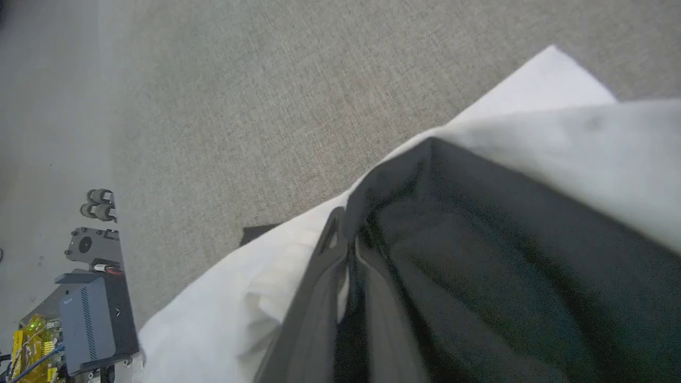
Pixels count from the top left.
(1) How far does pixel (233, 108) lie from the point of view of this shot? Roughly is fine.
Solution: 130 mm
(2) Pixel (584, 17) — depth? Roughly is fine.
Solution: 105 mm
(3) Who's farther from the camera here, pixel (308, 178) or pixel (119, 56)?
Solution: pixel (119, 56)
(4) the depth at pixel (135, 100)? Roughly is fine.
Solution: 154 mm
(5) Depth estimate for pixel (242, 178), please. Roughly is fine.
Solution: 126 mm
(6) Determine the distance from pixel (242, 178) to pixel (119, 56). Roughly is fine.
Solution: 136 mm
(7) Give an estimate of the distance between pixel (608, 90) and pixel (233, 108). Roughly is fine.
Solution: 159 mm
